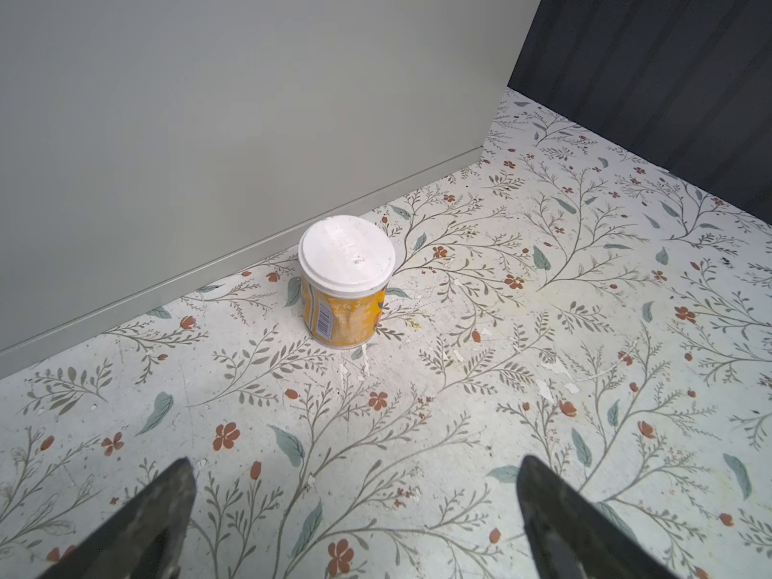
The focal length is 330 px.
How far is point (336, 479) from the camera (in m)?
0.203
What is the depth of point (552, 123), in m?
0.534
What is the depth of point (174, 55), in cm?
16.9
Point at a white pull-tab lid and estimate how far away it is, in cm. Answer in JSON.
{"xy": [345, 248], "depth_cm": 21.8}
